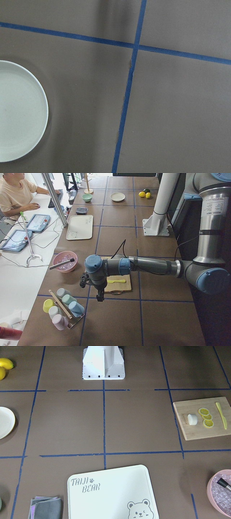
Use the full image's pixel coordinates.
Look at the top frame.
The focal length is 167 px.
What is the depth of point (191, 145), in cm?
34.6
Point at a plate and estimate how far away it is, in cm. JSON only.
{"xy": [18, 111], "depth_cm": 35.2}
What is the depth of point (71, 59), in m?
0.348
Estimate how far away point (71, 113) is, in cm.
35.1
